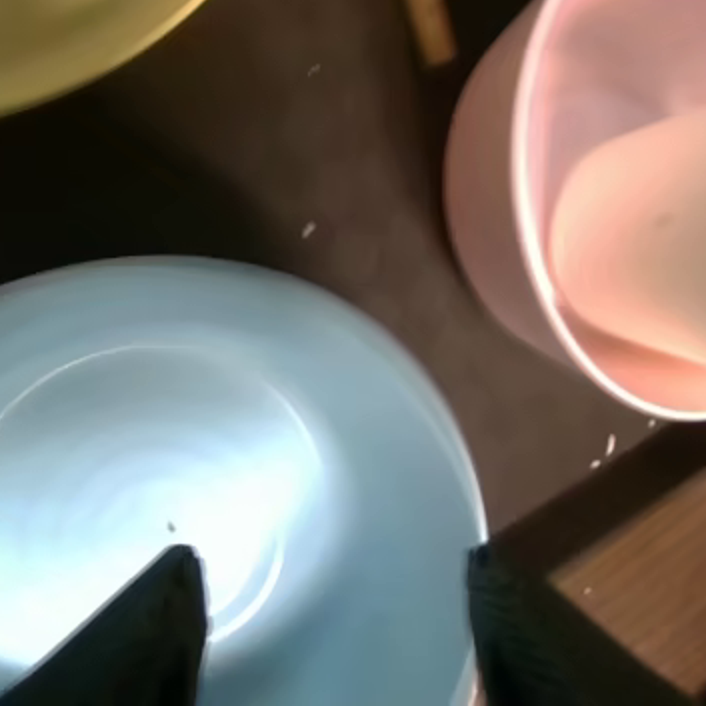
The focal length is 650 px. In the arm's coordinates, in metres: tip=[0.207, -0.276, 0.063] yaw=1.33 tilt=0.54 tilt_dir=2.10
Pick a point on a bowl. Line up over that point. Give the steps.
Bowl: pixel (145, 405)
Where the gripper would land: (220, 469)
Error right in the picture ≈ -0.016 m
Error up in the picture ≈ 0.017 m
Picture right, in the arm's axes = (cos(yaw), sin(yaw)) = (cos(1.33), sin(1.33)) = (0.238, 0.971)
Picture up, in the arm's axes = (-sin(yaw), cos(yaw)) = (-0.971, 0.238)
Move = error right × picture right + error up × picture up = -0.016 × (0.238, 0.971) + 0.017 × (-0.971, 0.238) = (-0.020, -0.011) m
New position = tip + move = (0.207, -0.276) + (-0.020, -0.011) = (0.187, -0.287) m
Distance to move = √((-0.020)² + (-0.011)²) = 0.023 m
Lined up before moving (within 0.02 m)? 0.023 ≥ 0.02, so no
